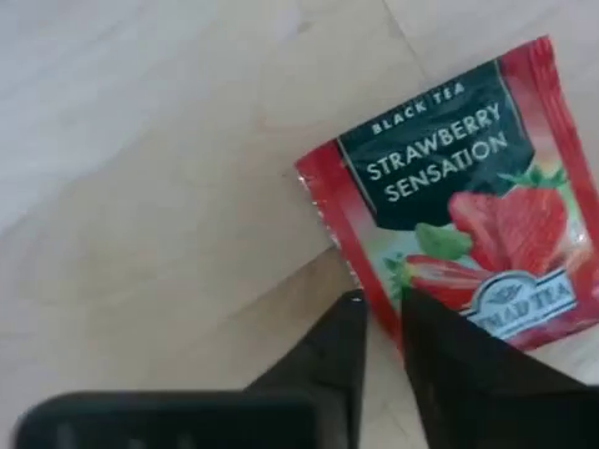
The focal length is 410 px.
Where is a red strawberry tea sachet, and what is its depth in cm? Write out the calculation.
Location: (452, 188)
Edges: (345, 257), (589, 175)
Size in pixels = sqrt((589 - 345)^2 + (257 - 175)^2) = 257 px
Actual size ≈ 5.0 cm
Distance = focal length * actual size / size in pixels = 410 * 5.0 / 257 = 8.0 cm
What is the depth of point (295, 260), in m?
0.08
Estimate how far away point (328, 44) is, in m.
0.07
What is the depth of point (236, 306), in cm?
7.9
